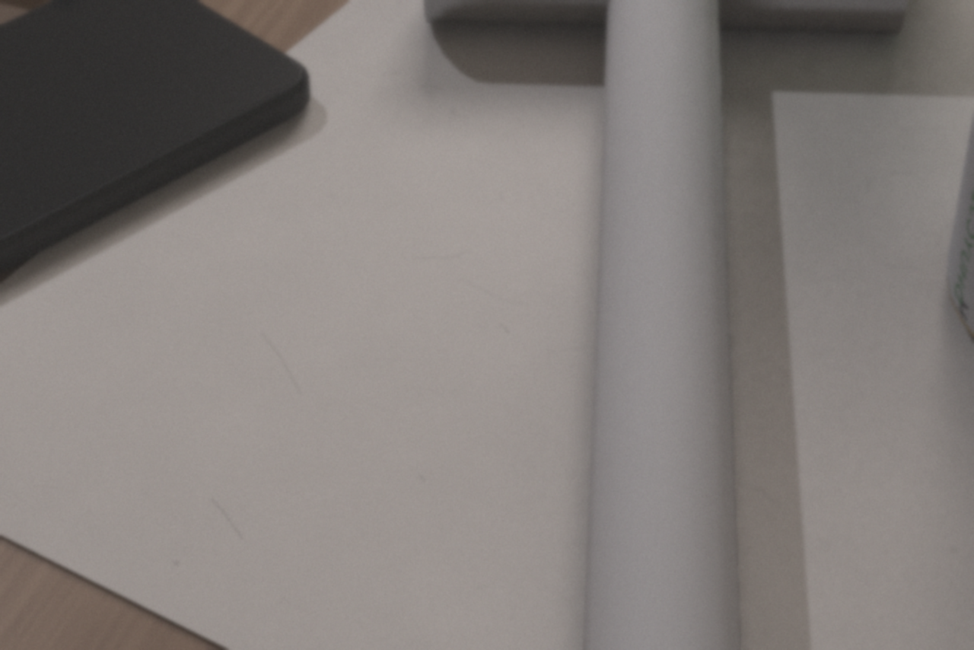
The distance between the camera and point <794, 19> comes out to 462 millimeters.
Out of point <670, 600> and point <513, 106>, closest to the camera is point <670, 600>.
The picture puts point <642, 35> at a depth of 429 millimeters.
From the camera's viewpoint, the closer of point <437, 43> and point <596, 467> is point <596, 467>.
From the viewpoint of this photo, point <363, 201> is 426 millimeters away.
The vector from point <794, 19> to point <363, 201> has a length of 112 millimeters.
